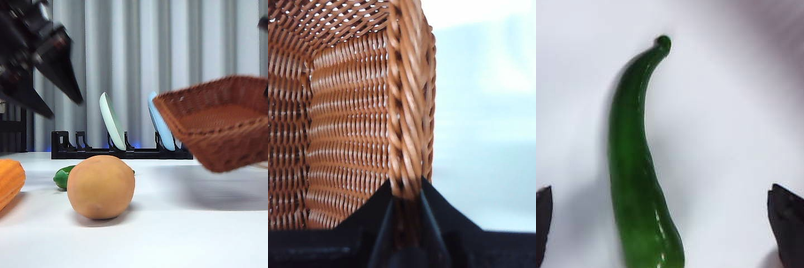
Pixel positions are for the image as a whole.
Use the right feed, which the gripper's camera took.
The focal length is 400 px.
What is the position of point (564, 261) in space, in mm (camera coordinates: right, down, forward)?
(-60, 73, 232)

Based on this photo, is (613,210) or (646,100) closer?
(613,210)

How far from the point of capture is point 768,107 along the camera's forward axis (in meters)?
0.29

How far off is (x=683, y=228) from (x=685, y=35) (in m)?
0.14

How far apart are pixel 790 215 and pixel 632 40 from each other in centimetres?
19.8

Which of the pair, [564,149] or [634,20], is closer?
[564,149]

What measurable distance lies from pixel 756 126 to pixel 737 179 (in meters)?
0.04

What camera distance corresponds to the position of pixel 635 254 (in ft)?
0.69

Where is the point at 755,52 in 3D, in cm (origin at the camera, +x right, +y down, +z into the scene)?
(6.4, -6.1, 29.9)

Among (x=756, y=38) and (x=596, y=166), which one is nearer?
(x=596, y=166)

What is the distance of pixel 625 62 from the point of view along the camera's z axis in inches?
10.81

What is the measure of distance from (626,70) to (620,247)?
0.360ft

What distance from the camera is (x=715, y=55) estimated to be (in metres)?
0.29

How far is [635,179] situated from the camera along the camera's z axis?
8.75 inches

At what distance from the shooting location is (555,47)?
0.27m

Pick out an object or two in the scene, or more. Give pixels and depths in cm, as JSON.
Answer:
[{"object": "green chili pepper", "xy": [637, 189], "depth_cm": 22.0}]

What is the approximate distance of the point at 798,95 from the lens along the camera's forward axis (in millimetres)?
298

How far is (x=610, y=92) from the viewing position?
267 millimetres
